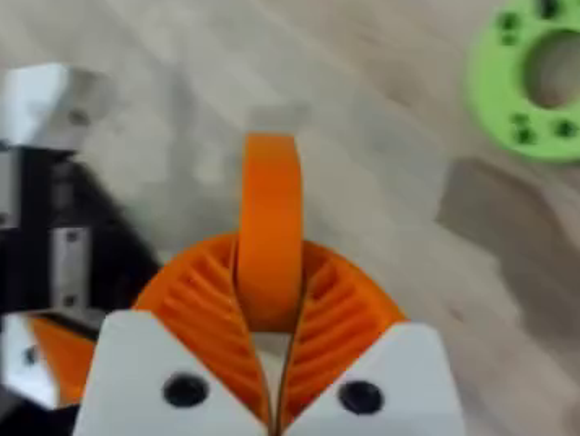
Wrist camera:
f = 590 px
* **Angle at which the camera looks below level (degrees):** 50
